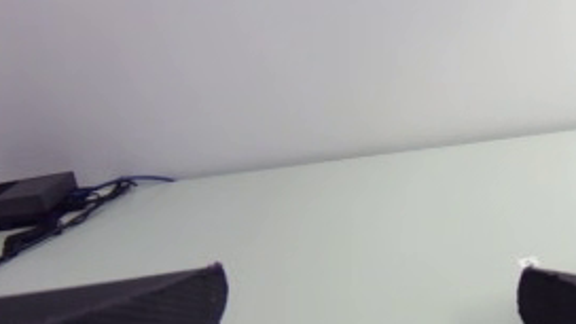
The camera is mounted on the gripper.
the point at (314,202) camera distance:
630 millimetres
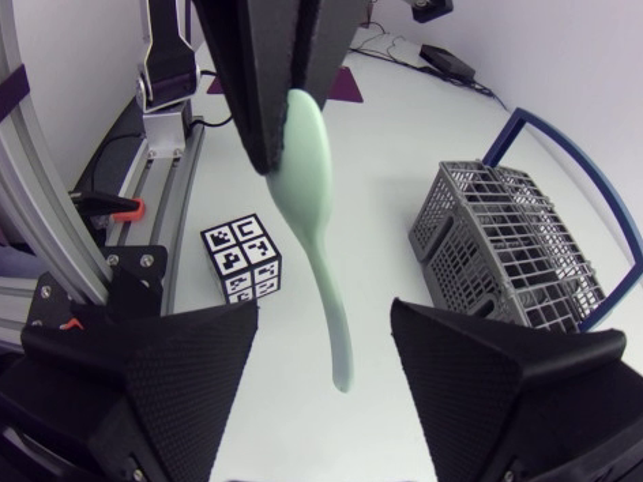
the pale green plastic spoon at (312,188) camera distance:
70 millimetres
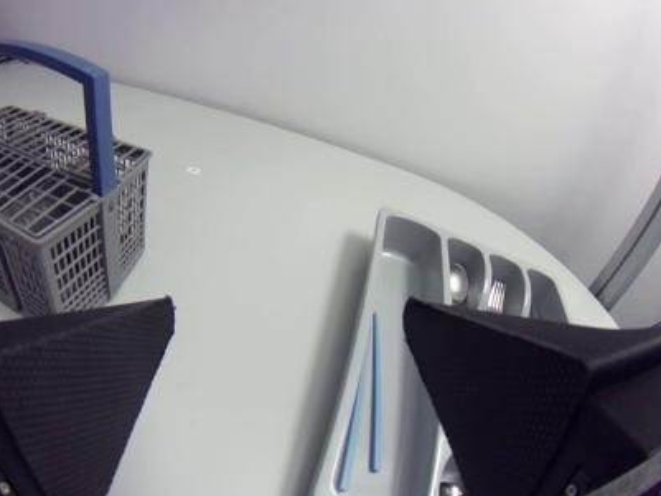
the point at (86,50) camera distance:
663 millimetres
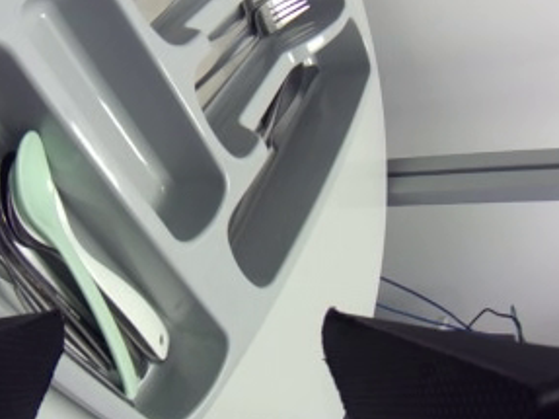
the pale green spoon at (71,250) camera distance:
158 millimetres
